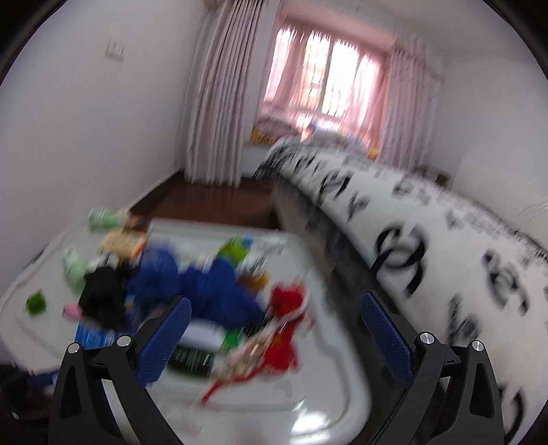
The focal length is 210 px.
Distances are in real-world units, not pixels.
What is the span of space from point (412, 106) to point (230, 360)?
2909mm

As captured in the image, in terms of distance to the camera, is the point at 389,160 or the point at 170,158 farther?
the point at 389,160

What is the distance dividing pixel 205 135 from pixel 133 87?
1025 mm

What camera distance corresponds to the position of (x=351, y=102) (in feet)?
7.63

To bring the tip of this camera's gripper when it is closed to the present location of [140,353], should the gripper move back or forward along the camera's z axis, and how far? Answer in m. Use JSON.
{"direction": "back", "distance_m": 0.072}

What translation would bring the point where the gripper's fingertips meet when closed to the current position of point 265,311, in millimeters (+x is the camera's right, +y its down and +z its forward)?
(-15, 59, 134)

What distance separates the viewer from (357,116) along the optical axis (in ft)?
7.86

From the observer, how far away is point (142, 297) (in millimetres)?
180

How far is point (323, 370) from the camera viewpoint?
0.23 meters

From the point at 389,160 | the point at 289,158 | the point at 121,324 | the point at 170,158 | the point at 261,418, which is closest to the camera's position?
the point at 261,418

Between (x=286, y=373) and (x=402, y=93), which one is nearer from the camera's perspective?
(x=286, y=373)

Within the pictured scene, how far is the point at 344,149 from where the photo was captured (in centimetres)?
212.4

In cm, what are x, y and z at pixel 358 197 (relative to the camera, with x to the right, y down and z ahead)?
(15.9, -7.8, 38.1)

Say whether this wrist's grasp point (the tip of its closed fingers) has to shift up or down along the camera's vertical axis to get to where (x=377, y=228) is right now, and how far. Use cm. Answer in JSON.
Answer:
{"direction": "up", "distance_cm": 5.1}

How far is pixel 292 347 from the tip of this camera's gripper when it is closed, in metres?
0.15

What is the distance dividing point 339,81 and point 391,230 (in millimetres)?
2960

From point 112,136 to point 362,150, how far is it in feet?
7.86

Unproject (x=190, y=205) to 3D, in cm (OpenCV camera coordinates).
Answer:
(-67.1, -25.9, 154.7)

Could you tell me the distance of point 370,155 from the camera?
2.21 metres

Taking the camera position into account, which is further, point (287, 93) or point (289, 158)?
point (287, 93)

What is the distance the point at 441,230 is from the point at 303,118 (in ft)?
8.84

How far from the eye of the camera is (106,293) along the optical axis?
0.19m

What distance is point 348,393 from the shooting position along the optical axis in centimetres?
19.1

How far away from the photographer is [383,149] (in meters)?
2.02

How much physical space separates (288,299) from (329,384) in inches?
5.20

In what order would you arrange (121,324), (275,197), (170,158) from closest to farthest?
(121,324), (275,197), (170,158)

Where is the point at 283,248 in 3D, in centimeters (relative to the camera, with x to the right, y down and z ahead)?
(1.6, 2.2, 46.2)
